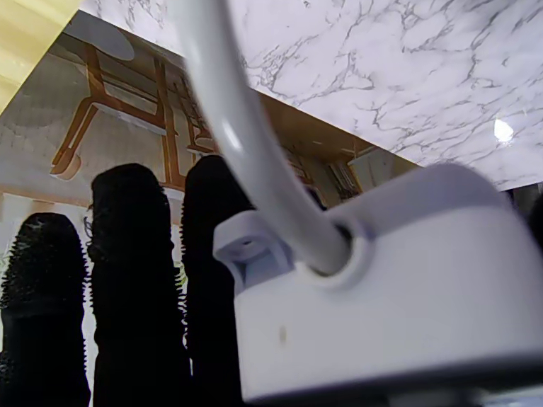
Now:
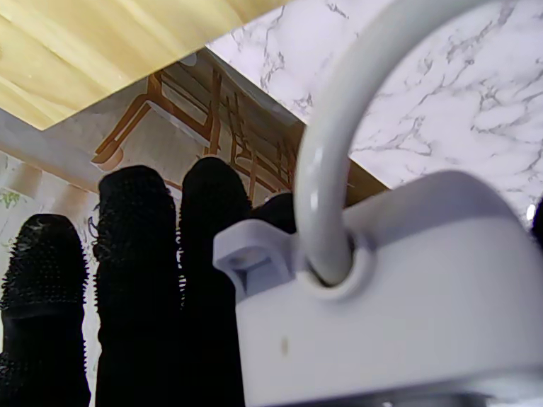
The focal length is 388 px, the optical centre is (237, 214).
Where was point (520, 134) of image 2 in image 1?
[449, 45]
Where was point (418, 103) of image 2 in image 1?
[345, 37]
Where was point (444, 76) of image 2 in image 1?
[360, 4]
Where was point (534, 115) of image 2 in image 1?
[456, 21]
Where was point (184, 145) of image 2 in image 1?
[140, 138]
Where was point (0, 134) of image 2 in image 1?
out of view
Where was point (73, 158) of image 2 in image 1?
[31, 174]
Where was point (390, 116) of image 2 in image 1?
[324, 58]
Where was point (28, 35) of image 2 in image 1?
out of view
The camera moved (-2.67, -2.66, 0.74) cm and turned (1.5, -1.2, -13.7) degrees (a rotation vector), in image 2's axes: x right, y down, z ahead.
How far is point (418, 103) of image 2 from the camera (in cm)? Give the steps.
Same point in image 1: (345, 37)
Lens distortion: small
Corrected for the turn = (345, 37) rotated by (-1.5, 1.2, 13.7) degrees = (390, 79)
Shift in x = 390 - 418 = -28 px
Pixels from centre = 390 - 237 = 153 px
Depth = (focal length · move right - pixels from centre · move ahead) / shift = (388 · (-2.67) - 153 · 0.74) / (-28) = (-1035.96 - 113.22) / (-28) = -1149.18 / (-28) = 41.0 cm
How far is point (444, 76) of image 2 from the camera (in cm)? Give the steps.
Same point in image 1: (360, 4)
Lens distortion: small
Corrected for the turn = (360, 4) rotated by (-1.5, 1.2, 13.7) degrees = (412, 51)
Shift in x = 412 - 444 = -32 px
Pixels from centre = 412 - 237 = 175 px
Depth = (focal length · move right - pixels from centre · move ahead) / shift = (388 · (-2.67) - 175 · 0.74) / (-32) = (-1035.96 - 129.5) / (-32) = -1165.46 / (-32) = 36.4 cm
